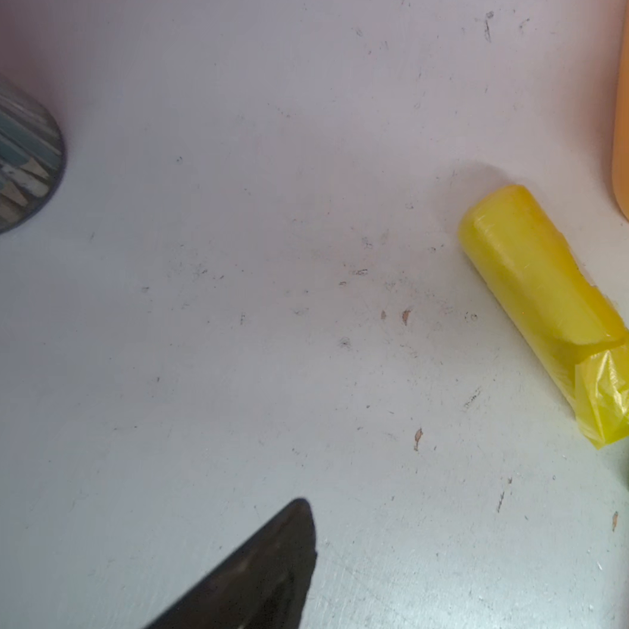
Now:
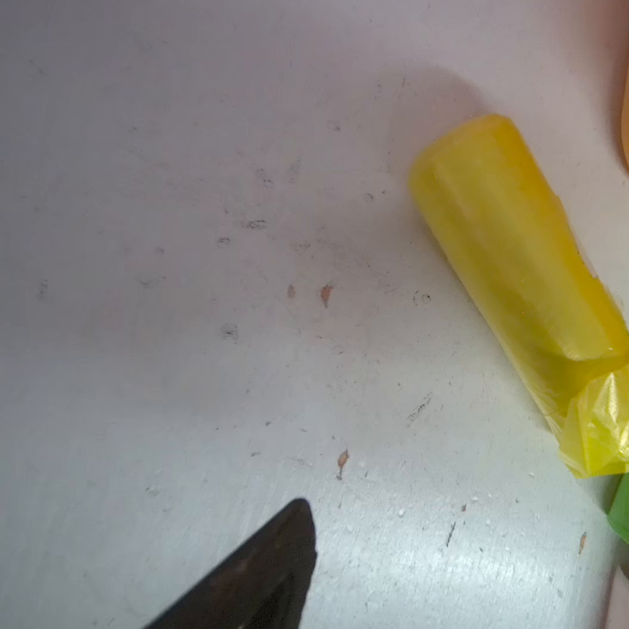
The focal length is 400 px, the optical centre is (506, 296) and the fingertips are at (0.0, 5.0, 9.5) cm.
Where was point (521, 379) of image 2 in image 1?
[549, 374]
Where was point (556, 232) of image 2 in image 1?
[558, 255]
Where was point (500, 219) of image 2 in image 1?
[517, 248]
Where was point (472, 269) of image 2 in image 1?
[503, 288]
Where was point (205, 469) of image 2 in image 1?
[328, 438]
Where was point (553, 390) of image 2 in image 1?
[565, 369]
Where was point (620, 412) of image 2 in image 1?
[620, 383]
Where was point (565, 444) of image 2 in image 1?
[580, 412]
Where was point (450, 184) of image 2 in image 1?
[484, 230]
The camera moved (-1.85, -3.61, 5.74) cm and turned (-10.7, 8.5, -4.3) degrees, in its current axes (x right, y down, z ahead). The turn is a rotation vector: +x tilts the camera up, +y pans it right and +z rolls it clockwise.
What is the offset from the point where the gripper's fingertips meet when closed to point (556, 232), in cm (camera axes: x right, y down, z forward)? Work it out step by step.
In image 1: (558, 255)
Lens distortion: small
Without the rotation = (558, 255) rotated by (10.7, -8.5, 4.3) degrees = (505, 180)
Disparity in y = 180 - 232 = -52 px
Pixels from centre = 180 - 296 = -116 px
Depth = (focal length * move down - pixels from centre * move ahead) / disparity = (400 * (-3.61) - (-116) * 5.74) / (-52) = (-1444 - (-665.84)) / (-52) = -778.16 / (-52) = 15.0 cm
Right of the camera ~ 1.8 cm
Down from the camera ~ -2.2 cm
Offset = (right, down, depth) - fingertips = (1.8, -2.2, 15.0) - (0.0, 5.0, 9.5) = (1.8, -7.2, 5.5) cm
Between the fingers? no
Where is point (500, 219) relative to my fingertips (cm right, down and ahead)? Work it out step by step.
In image 1: (517, 248)
Lens distortion: small
Without the rotation = (517, 248) rotated by (10.7, -8.5, 4.3) degrees = (463, 168)
Disparity in y = 168 - 219 = -51 px
Pixels from centre = 168 - 296 = -128 px
Depth = (focal length * move down - pixels from centre * move ahead) / disparity = (400 * (-3.61) - (-128) * 5.74) / (-51) = (-1444 - (-734.72)) / (-51) = -709.28 / (-51) = 13.9 cm
Right of the camera ~ -0.2 cm
Down from the camera ~ -2.5 cm
Offset = (right, down, depth) - fingertips = (-0.2, -2.5, 13.9) - (0.0, 5.0, 9.5) = (-0.2, -7.5, 4.4) cm
Between the fingers? no
